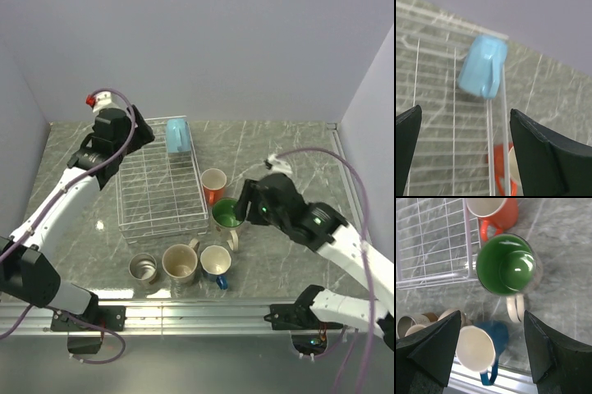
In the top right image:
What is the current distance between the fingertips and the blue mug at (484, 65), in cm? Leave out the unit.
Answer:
20.5
